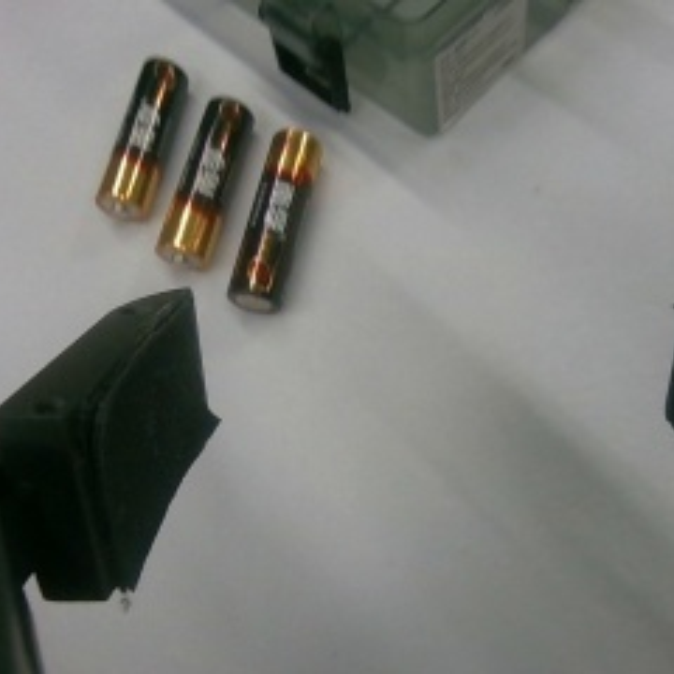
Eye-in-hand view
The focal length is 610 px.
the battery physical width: 1.1 cm
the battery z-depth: 15.6 cm
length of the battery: 5.1 cm
